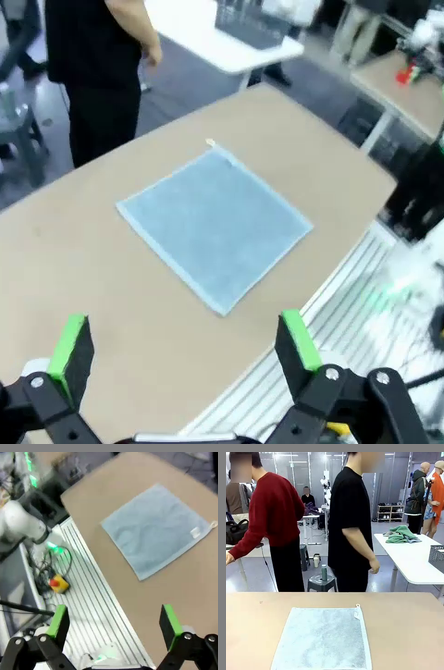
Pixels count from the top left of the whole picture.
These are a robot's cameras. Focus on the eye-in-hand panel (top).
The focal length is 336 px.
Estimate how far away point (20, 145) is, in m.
1.511
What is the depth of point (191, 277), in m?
0.673
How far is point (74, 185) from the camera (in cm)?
75.6
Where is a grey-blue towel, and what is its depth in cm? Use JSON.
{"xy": [215, 223], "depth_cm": 75.2}
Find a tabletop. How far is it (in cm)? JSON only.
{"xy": [77, 268], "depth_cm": 64.7}
